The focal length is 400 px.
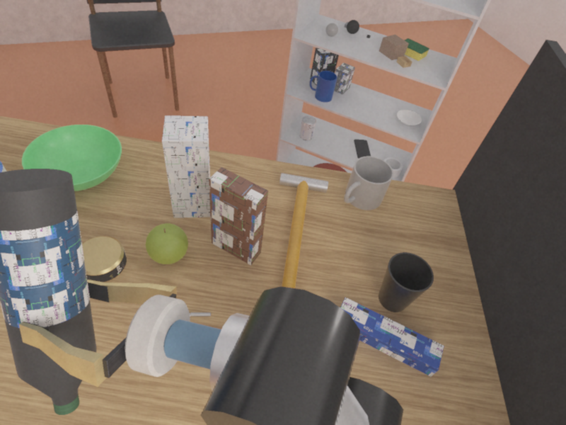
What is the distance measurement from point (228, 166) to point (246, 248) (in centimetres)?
27.7

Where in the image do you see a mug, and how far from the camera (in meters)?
(365, 189), 0.864 meters

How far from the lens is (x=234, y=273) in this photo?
0.763 metres

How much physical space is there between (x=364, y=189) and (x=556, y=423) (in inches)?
19.92

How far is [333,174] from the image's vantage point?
3.195ft

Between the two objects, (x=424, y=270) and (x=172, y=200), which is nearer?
(x=424, y=270)

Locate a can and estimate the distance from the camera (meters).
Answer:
[103, 258], 0.713 meters

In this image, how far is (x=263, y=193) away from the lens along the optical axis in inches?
25.83

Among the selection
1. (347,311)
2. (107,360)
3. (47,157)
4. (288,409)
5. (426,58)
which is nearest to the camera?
(288,409)

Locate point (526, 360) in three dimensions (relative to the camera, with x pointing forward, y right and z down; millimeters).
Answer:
(627, 382, 232)

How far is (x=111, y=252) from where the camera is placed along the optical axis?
72.3 centimetres

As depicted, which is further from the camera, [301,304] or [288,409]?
[301,304]

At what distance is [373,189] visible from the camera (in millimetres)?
858

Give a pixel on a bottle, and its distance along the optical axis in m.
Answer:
(44, 276), 0.418 m

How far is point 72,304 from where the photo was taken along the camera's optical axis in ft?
1.478

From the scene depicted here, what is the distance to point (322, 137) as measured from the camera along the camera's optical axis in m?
2.130

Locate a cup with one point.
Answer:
(407, 276)

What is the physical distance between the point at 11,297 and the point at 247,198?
1.114 feet

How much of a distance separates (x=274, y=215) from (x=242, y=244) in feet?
0.478

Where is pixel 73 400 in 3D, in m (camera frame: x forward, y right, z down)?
(0.517, -0.271, 0.244)

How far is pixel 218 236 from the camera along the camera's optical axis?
77.3 cm
